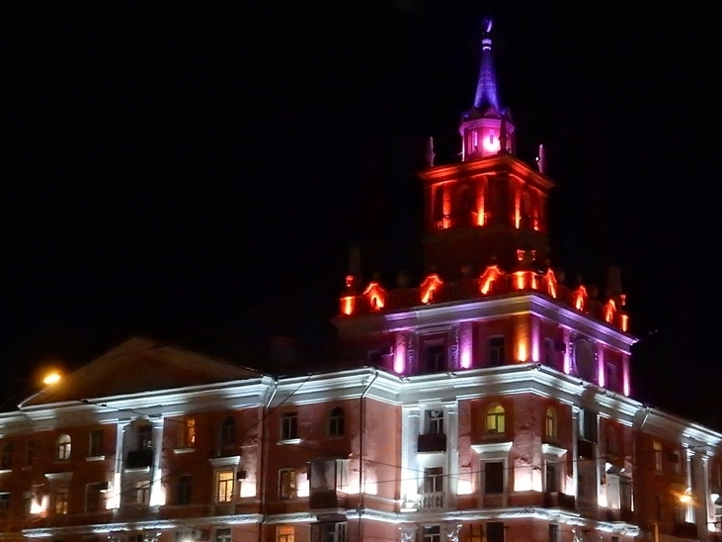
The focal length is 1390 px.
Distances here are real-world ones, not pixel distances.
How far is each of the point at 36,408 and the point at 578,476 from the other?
2994 centimetres

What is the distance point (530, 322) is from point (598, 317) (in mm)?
7153

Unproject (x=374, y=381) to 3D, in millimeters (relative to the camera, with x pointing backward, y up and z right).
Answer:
(-65823, -5215, 660)

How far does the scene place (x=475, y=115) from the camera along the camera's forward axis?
7451 cm

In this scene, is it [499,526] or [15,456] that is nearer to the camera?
[499,526]

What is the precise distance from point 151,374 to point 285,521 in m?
11.6

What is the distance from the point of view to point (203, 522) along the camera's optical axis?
68293 mm

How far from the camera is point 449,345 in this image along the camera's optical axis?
224 ft

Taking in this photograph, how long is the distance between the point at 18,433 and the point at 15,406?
1535mm

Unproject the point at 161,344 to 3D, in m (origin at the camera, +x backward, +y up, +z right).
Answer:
(-71.29, -3.74, -10.12)

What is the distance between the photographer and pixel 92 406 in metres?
74.1

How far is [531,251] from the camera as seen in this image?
68.6 metres

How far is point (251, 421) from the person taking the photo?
226 feet

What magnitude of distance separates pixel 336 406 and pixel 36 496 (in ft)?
64.3

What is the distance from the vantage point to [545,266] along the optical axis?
68.5 meters

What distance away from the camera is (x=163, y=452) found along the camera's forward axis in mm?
70917

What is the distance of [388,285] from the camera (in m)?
72.7

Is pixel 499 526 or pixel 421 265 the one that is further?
pixel 421 265

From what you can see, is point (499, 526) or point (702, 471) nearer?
point (499, 526)

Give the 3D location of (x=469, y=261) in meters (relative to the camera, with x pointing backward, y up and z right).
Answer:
(-71.43, 0.48, 5.60)

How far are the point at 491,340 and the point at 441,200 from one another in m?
10.2
